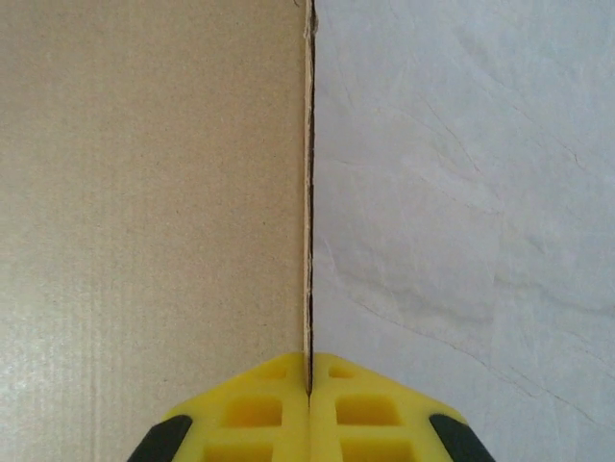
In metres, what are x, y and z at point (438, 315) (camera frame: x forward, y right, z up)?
(0.198, 0.071, -0.043)

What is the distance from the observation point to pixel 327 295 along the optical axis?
0.19 m

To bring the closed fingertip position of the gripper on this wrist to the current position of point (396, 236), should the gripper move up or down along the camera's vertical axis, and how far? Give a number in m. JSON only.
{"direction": "up", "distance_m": 0.033}

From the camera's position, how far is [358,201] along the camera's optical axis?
0.645 feet

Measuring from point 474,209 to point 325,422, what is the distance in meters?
0.18

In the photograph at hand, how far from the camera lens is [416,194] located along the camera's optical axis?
0.667 feet

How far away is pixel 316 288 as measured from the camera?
0.613ft

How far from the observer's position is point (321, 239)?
0.19 meters

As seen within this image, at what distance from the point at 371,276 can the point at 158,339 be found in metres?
0.10

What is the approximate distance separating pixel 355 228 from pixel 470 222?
67mm

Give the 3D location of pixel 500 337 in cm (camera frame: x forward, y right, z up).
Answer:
(20.3, 10.7, -5.7)

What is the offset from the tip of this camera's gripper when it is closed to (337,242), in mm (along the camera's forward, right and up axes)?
(99, 16, 30)

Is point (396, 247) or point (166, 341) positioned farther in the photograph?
point (396, 247)

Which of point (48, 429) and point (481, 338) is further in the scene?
point (481, 338)

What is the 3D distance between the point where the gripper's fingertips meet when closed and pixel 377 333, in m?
0.10

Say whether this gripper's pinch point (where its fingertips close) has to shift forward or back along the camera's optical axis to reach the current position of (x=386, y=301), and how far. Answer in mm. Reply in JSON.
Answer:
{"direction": "forward", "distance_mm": 100}

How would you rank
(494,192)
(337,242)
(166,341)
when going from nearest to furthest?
(166,341) < (337,242) < (494,192)

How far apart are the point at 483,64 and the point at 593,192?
0.333 ft

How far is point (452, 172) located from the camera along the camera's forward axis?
0.686ft

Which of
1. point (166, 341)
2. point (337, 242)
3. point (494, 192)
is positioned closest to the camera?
point (166, 341)

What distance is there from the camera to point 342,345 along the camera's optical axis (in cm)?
18.6

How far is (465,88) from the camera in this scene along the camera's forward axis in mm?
217

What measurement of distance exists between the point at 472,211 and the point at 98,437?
211 mm

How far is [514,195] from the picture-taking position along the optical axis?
21.5 centimetres

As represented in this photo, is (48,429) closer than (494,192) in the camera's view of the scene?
Yes

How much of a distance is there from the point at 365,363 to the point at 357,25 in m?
0.18

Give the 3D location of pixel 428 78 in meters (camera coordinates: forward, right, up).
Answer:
(0.213, 0.071, 0.087)
